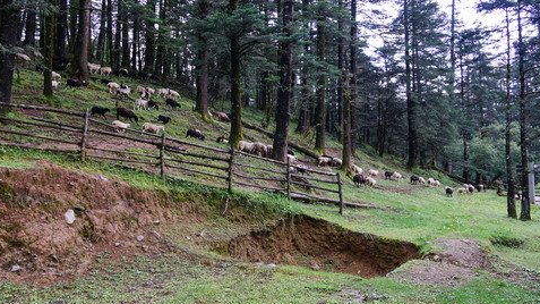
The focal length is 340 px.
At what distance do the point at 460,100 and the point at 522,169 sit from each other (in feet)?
80.8

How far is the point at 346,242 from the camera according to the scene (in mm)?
10467

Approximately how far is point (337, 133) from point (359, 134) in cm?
664

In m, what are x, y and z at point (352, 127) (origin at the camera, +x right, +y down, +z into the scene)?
(6.66, -2.01, 27.95)

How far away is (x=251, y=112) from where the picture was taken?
1233 inches

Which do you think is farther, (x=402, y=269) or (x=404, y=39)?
(x=404, y=39)

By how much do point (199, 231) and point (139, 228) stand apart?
1491 mm

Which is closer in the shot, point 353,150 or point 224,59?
point 224,59

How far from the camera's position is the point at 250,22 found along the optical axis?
1141 centimetres

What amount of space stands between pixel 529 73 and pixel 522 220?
287 inches

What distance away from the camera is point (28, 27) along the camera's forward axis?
17.2 meters

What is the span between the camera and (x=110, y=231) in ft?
24.0

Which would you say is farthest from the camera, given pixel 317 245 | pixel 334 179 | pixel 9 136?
pixel 334 179

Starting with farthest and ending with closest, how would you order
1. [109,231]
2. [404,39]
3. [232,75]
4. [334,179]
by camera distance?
[404,39] > [334,179] > [232,75] > [109,231]

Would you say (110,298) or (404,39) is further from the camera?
(404,39)

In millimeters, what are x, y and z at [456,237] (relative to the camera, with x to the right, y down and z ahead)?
(5552, 2519, 10581)

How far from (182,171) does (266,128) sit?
16238 mm

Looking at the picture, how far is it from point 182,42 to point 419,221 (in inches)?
585

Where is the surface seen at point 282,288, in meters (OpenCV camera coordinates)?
(0.21, 2.31, 6.04)

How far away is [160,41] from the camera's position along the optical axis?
21.7 meters

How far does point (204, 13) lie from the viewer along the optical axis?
1716cm

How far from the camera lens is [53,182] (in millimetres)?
7006

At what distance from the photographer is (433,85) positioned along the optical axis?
33264 mm
